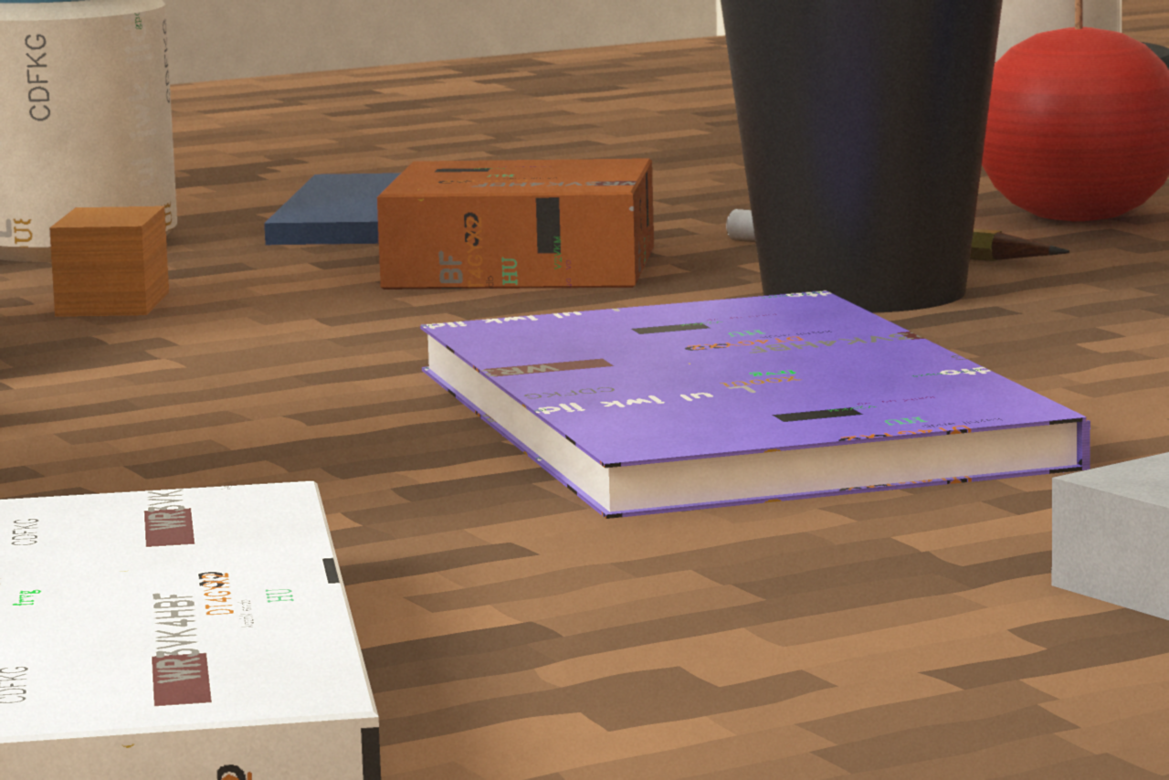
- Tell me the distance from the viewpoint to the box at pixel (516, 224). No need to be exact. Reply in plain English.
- It's about 1.02 m away.
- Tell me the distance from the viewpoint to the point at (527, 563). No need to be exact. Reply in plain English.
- It's about 0.72 m away.
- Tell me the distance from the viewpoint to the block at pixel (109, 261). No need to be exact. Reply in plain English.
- It's about 1.00 m away.
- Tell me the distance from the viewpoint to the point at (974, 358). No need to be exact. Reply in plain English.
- It's about 0.91 m away.
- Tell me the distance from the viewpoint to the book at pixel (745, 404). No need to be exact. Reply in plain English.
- It's about 0.81 m away.
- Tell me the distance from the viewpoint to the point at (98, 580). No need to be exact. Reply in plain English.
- It's about 0.64 m away.
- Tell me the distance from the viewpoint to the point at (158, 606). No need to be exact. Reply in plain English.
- The camera is 0.62 m from the point at (158, 606).
